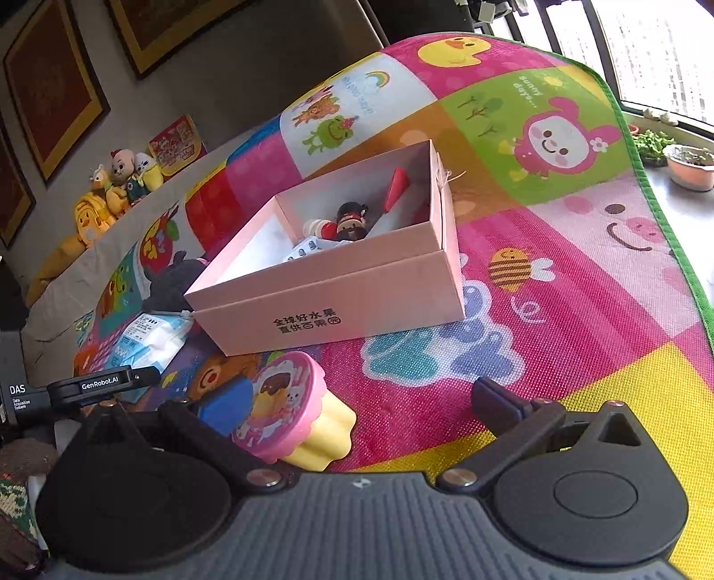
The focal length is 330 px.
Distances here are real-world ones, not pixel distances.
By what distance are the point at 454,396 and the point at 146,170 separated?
5.052 ft

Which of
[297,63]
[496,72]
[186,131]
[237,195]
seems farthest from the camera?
[186,131]

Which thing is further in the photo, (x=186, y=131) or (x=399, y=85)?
(x=186, y=131)

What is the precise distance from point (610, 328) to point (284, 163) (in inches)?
16.46

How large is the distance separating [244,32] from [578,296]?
1.401 m

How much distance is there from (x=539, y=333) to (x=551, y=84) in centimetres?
35.5

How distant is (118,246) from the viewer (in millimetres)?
1176

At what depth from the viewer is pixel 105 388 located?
214mm

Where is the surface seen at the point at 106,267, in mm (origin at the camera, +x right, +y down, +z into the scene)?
(-1198, -152, 1220)

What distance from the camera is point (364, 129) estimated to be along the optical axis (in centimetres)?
38.7

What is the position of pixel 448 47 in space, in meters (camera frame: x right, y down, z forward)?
(0.135, -0.392, 0.391)

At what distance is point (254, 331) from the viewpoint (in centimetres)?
24.3

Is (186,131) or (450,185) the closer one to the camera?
(450,185)

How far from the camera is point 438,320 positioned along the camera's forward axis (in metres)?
0.202

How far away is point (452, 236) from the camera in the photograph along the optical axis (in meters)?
0.231

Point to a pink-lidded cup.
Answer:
(294,414)

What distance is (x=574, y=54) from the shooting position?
1.772 m

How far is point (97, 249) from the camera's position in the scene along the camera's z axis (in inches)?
47.01
